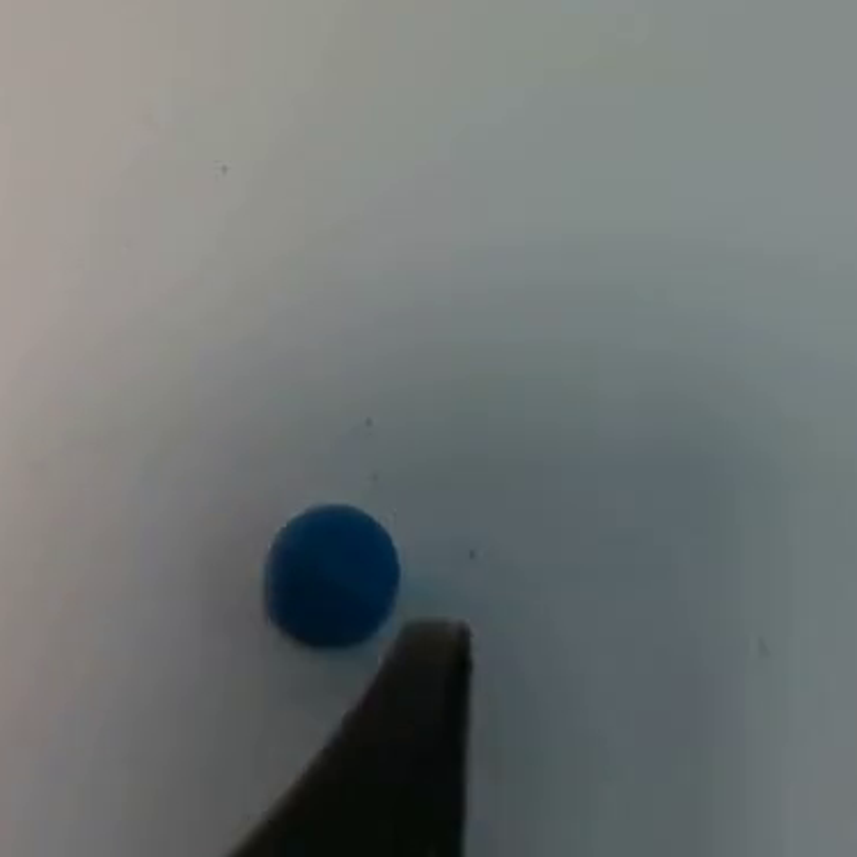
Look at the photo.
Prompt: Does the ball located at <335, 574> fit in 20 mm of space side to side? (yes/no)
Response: no

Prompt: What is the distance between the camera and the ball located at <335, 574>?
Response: 423 mm from the camera.

